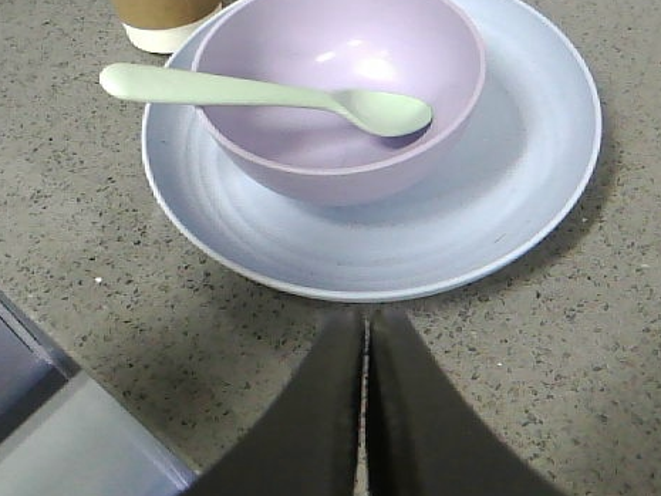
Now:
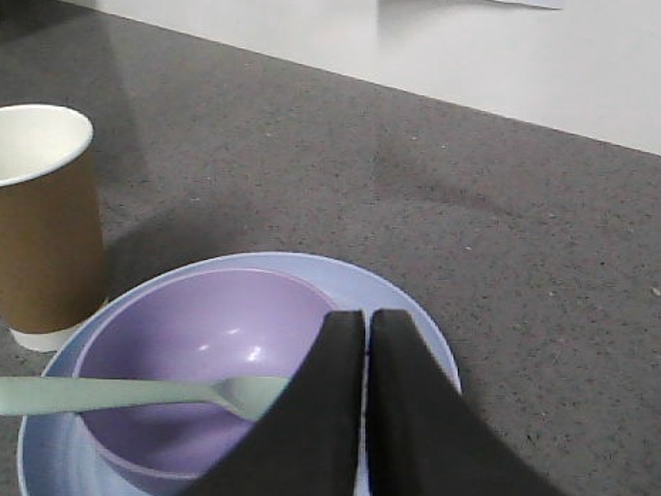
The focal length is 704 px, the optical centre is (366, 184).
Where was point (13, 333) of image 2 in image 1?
[128, 32]
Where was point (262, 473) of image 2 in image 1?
on the gripper
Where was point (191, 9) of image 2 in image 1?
out of view
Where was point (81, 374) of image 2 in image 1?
[199, 71]
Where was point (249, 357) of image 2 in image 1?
[372, 72]
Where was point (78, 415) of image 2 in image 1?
[200, 108]
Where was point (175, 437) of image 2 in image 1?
[294, 145]
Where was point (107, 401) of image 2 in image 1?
[228, 96]
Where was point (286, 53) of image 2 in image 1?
out of view
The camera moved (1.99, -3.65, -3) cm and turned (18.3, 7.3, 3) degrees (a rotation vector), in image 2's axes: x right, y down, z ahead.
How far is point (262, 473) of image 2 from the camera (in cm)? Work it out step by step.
Same point in image 1: it moves with the camera, so can't triangulate
Estimated depth ≈ 7.0 cm
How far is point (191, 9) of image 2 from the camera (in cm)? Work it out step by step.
Same point in image 1: out of view, so can't triangulate
Estimated depth ≈ 87.2 cm
